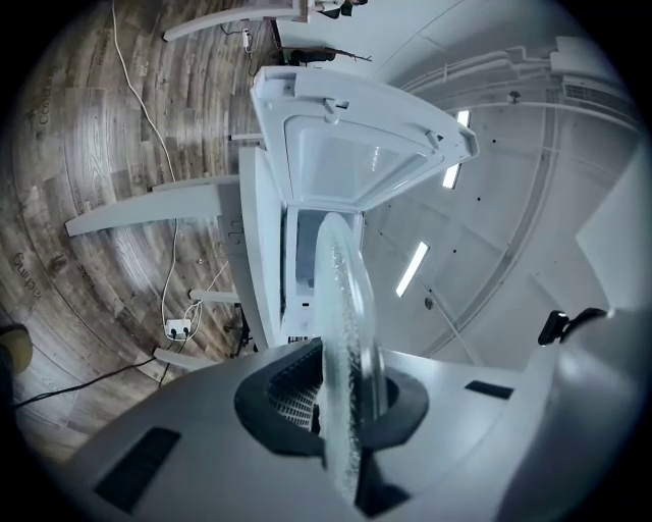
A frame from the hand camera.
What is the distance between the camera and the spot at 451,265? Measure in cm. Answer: 241.6
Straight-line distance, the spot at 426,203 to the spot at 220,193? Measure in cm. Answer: 403.3
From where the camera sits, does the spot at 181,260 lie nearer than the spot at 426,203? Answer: Yes
